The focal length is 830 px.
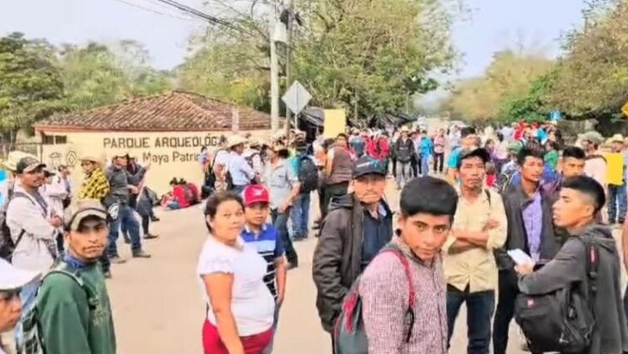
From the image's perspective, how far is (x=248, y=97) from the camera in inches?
1725

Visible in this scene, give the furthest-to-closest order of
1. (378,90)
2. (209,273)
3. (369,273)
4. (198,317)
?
(378,90) > (198,317) > (209,273) > (369,273)

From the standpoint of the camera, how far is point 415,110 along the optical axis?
219 ft

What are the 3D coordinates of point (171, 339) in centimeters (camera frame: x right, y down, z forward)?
(-127, 146, 743)

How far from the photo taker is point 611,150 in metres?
13.8

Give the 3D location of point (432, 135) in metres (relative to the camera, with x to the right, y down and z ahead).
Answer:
(4.26, -1.48, 29.66)

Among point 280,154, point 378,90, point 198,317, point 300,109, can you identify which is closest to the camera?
point 198,317

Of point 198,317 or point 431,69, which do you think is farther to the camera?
point 431,69

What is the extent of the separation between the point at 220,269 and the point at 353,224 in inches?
32.1

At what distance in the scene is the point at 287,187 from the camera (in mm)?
12078

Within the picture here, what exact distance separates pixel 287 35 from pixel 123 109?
9.61 m

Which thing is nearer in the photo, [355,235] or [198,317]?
[355,235]

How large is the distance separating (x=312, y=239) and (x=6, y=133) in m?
40.1

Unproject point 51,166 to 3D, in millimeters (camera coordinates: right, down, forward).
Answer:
(-6839, -281, 21602)

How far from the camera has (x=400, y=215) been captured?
2.77m

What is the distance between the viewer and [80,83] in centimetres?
6810

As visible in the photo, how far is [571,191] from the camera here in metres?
4.26

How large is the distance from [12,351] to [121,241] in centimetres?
845

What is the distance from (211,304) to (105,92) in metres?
64.8

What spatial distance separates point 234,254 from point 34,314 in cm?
109

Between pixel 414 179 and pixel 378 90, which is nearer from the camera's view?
pixel 414 179

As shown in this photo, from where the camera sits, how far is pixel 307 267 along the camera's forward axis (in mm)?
10618

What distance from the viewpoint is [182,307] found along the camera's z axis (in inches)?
344
